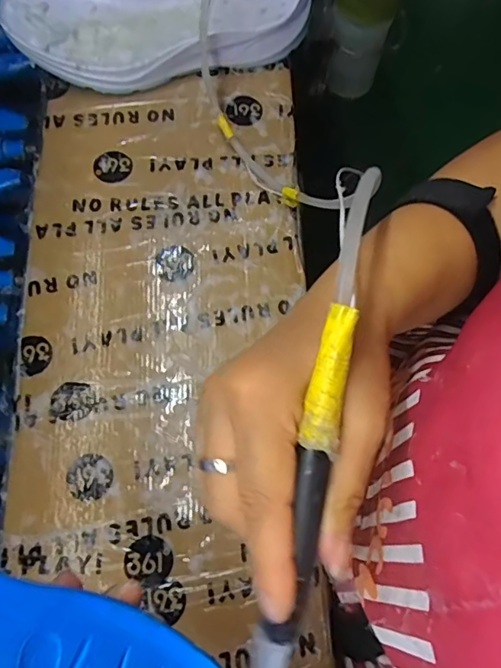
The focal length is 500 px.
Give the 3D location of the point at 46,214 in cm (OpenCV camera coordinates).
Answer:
(-17.7, -10.4, 44.3)

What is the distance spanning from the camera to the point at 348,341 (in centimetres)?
16.5

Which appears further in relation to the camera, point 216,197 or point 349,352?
point 216,197

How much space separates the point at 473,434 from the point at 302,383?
65 mm

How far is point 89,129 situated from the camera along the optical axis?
471mm

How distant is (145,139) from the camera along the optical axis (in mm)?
469

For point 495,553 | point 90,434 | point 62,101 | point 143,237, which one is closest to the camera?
point 495,553

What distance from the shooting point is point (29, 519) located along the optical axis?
1.213 ft

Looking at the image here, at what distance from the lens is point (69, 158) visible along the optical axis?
461mm

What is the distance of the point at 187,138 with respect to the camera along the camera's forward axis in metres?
0.469

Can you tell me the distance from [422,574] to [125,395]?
267 millimetres

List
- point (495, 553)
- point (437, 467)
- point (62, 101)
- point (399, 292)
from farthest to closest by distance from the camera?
point (62, 101) > point (399, 292) > point (437, 467) > point (495, 553)

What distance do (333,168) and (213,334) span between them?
380 mm

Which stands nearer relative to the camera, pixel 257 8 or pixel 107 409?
pixel 107 409

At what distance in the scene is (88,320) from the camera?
1.355 feet

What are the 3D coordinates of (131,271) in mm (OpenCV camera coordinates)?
(-100, -52, 426)

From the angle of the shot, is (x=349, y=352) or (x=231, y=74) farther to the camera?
(x=231, y=74)

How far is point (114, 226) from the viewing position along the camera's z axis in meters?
0.439

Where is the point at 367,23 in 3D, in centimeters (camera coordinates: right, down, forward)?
(14.6, -38.7, 61.8)

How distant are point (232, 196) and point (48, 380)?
22.1cm

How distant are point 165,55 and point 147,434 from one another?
335 millimetres

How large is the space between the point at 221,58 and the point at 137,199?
16.6 cm

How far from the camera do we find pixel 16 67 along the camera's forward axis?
0.541 m
